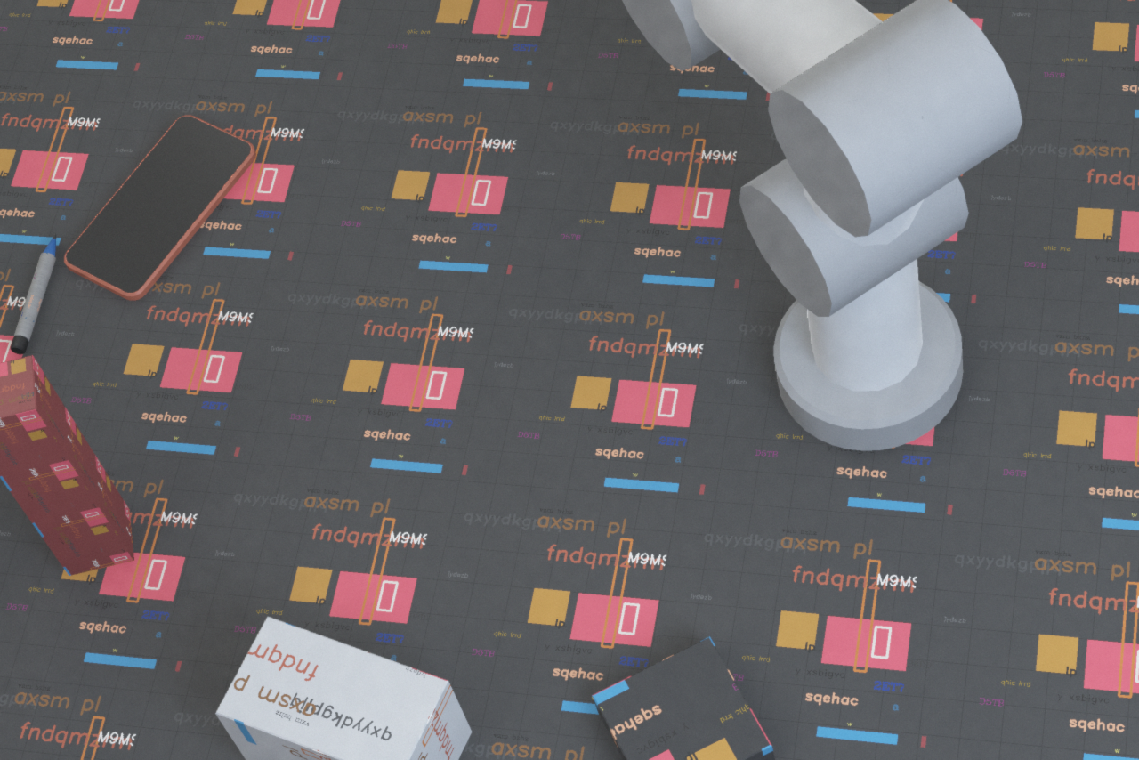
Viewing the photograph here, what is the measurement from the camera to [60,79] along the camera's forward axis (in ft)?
6.11

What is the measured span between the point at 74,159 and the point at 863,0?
57.1cm

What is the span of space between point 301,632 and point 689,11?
0.43 metres

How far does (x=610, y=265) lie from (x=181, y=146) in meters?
0.33

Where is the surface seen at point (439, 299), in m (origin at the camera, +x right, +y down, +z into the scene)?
(-0.087, -0.054, 1.709)

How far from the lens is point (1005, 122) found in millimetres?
1312

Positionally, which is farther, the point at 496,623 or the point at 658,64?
the point at 658,64

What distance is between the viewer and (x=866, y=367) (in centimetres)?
155.8

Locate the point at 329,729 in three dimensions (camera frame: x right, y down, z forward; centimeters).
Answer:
(-13.8, 20.1, 147.2)

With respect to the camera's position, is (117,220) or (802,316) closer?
(802,316)

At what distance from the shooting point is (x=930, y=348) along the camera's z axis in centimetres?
159.1

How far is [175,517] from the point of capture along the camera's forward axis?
5.420 feet

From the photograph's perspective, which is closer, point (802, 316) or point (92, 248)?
point (802, 316)

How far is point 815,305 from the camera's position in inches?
57.94

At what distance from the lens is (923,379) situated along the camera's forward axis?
1580 mm

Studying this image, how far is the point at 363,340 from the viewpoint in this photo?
1702 mm

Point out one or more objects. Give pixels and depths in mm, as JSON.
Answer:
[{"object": "box", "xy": [58, 474], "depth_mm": 1539}]

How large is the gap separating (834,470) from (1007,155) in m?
0.26
